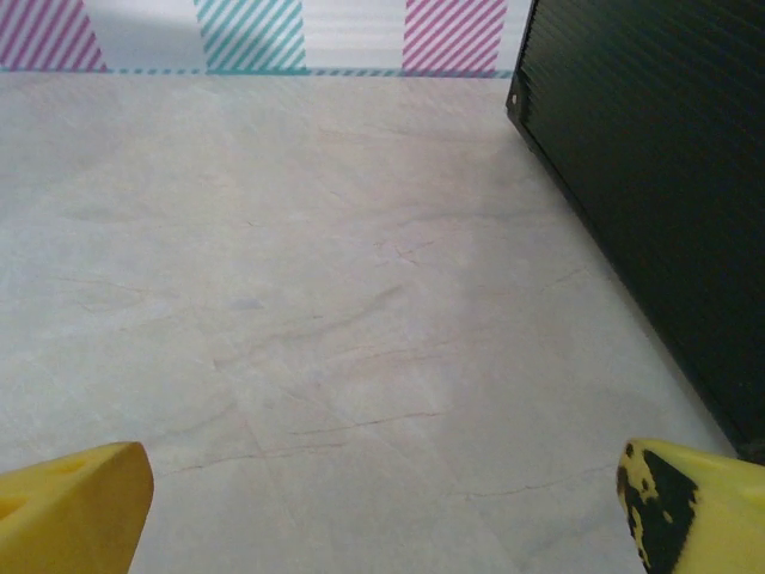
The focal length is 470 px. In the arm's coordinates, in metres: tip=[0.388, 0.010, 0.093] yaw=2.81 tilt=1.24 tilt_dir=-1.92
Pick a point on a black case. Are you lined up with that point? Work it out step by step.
Black case: pixel (658, 179)
Where the gripper would land if lowered vertically: (371, 571)
Error right in the picture ≈ 0.119 m
Error up in the picture ≈ 0.132 m
Picture right, in the arm's axes = (cos(yaw), sin(yaw)) = (cos(2.81), sin(2.81)) = (-0.946, 0.326)
Picture up, in the arm's axes = (-sin(yaw), cos(yaw)) = (-0.326, -0.946)
Move = error right × picture right + error up × picture up = 0.119 × (-0.946, 0.326) + 0.132 × (-0.326, -0.946) = (-0.156, -0.086) m
Goal = tip + move = (0.388, 0.010) + (-0.156, -0.086) = (0.232, -0.076) m
Length of the move = √((-0.156)² + (-0.086)²) = 0.178 m
Lined up (within 0.02 m)? 0.178 ≥ 0.02, so no
